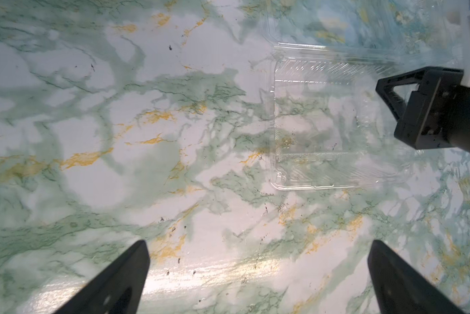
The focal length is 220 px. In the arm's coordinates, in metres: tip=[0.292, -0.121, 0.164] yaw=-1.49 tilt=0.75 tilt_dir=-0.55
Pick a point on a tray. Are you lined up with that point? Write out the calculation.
Tray: at (321, 130)
Going straight down, the gripper lands at: (182, 195)
Offset right in the image ≈ 0.187 m
Offset up in the image ≈ 0.068 m
Image right, in the arm's axes = (cos(yaw), sin(yaw)) = (cos(-1.49), sin(-1.49)) = (0.081, -0.997)
Image up, in the arm's axes = (-sin(yaw), cos(yaw)) = (0.997, 0.081)
Move = offset right * image right + offset up * image up = 0.187 * (0.081, -0.997) + 0.068 * (0.997, 0.081) = (0.083, -0.181) m
New position = tip + move = (0.292, -0.121) + (0.083, -0.181) = (0.375, -0.302) m
Distance to move = sqrt(0.083^2 + (-0.181)^2) = 0.199 m
Lined up (within 0.02 m)? 0.199 >= 0.02, so no
